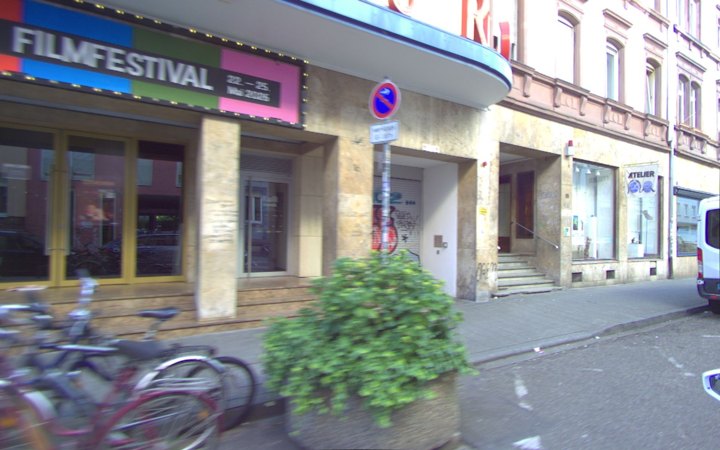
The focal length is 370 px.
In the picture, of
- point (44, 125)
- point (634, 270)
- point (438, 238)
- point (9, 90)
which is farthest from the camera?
point (634, 270)

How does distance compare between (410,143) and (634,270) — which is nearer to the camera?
(410,143)

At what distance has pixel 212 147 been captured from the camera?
5178 mm

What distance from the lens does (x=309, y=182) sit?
783 centimetres

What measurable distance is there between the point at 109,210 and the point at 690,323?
10658 millimetres

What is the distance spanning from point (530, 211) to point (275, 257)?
713cm

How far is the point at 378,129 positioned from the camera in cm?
436

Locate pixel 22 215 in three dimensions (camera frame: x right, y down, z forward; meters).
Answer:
(-18.19, -0.63, 19.74)

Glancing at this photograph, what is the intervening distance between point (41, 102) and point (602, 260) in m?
13.3

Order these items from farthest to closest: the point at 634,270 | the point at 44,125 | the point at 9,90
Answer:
the point at 634,270 → the point at 44,125 → the point at 9,90

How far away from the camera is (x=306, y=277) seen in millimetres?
7776

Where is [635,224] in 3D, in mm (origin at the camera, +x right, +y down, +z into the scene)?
(9979, -97, 13515)

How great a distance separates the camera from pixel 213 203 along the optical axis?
5215 mm

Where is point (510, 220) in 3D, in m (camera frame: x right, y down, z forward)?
(4.43, -0.20, 11.03)

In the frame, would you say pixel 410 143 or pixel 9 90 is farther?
pixel 410 143

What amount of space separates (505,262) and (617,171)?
4.84m

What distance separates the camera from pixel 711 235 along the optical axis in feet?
26.7

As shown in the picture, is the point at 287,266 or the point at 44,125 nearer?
the point at 44,125

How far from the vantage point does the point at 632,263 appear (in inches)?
466

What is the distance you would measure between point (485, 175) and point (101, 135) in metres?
7.33

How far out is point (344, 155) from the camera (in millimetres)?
6281

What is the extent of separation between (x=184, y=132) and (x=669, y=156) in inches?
613

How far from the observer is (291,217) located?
309 inches
